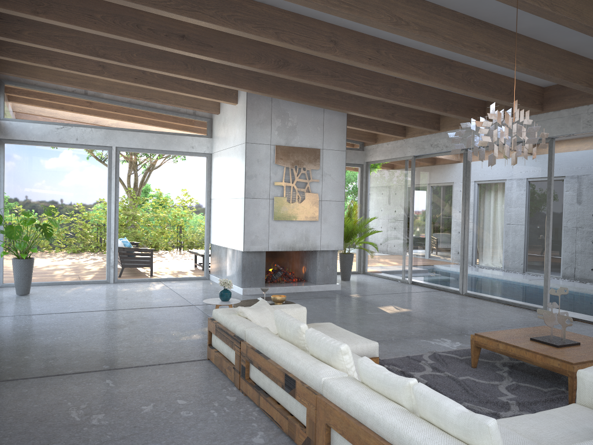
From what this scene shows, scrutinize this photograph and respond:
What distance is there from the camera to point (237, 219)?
9375 millimetres

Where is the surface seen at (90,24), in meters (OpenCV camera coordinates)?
(-2.50, -2.40, 6.23)

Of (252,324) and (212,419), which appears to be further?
(252,324)

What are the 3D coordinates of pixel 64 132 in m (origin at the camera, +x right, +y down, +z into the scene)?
(-4.36, -1.68, 9.66)

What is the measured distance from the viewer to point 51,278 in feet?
31.8

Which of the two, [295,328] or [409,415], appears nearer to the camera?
[409,415]

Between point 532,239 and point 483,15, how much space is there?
13.3 ft

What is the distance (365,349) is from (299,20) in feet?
12.7

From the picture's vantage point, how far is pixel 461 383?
453cm

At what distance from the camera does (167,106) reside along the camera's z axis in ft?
34.5

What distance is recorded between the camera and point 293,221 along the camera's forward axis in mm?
9461

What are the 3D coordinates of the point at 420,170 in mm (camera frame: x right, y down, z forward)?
(2617, -1097, 10870)

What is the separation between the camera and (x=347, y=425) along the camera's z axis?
8.94 feet

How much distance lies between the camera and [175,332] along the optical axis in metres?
6.24

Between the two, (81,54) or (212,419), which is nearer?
(212,419)

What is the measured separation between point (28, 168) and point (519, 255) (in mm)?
8835

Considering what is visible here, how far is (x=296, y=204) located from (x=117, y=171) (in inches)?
143

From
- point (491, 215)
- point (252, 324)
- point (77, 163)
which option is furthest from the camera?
point (77, 163)

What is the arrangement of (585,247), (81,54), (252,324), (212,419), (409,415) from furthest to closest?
1. (585,247)
2. (81,54)
3. (252,324)
4. (212,419)
5. (409,415)

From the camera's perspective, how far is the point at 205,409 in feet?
12.7

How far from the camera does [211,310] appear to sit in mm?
7601

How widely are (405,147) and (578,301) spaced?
4506mm

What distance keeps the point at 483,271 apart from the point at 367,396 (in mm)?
7151
